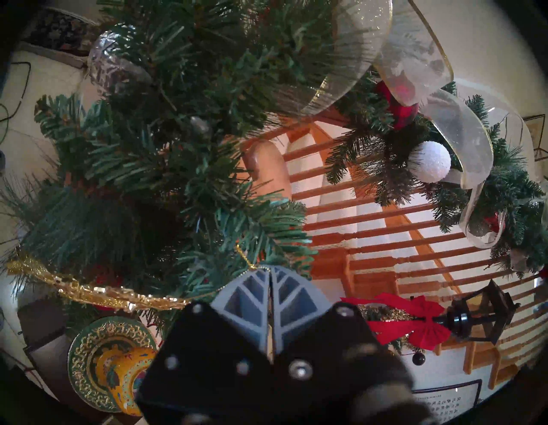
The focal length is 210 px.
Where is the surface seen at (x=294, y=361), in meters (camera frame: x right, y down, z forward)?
(0.006, 0.039, 0.050)

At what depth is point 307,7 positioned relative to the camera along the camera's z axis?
123 millimetres

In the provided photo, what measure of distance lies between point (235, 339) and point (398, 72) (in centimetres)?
24.3

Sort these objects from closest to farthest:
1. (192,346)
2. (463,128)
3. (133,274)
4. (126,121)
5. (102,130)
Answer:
(192,346) → (102,130) → (126,121) → (133,274) → (463,128)

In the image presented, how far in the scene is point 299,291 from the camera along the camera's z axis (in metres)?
0.087

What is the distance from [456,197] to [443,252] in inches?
23.70

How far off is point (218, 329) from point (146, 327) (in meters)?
0.621

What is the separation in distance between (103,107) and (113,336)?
56.8 centimetres

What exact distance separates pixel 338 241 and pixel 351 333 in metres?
0.852

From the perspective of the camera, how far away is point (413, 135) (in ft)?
1.030

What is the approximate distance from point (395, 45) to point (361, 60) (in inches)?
1.48

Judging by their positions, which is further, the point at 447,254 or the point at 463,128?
the point at 447,254

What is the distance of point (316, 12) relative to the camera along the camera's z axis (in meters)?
0.125

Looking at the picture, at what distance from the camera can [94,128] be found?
0.360ft

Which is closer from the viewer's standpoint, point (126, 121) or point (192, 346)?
point (192, 346)

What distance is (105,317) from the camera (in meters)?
0.432

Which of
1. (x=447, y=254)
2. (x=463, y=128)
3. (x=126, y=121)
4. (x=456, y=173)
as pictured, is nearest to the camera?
(x=126, y=121)

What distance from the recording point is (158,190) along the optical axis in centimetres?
15.5

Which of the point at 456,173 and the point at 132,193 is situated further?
the point at 456,173

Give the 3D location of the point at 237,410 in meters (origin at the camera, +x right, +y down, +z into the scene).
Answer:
(-0.007, 0.045, 0.040)

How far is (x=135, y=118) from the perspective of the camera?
0.146 m

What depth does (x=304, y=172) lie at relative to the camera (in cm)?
62.0

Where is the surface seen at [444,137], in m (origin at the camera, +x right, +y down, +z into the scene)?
(0.228, -0.095, 0.236)
